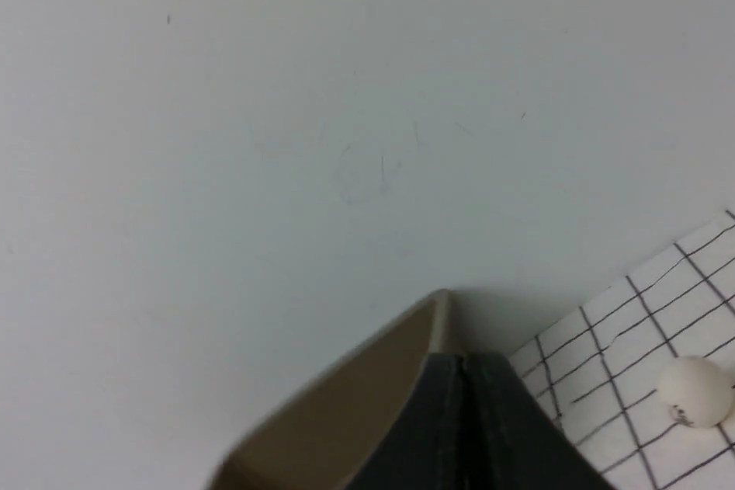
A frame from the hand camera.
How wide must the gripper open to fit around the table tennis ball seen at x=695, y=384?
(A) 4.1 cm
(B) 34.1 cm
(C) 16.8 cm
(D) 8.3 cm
A
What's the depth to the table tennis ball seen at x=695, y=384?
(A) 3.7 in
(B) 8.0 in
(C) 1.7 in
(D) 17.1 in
D
